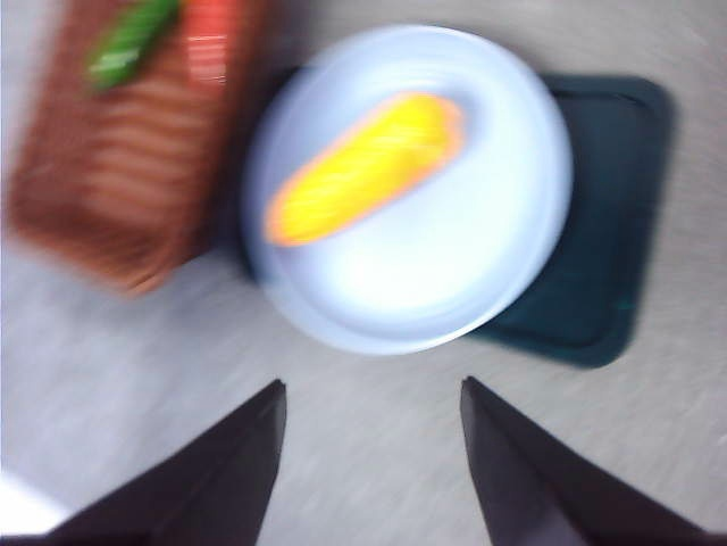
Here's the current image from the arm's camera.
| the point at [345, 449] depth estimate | 329 millimetres |
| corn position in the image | [364, 168] |
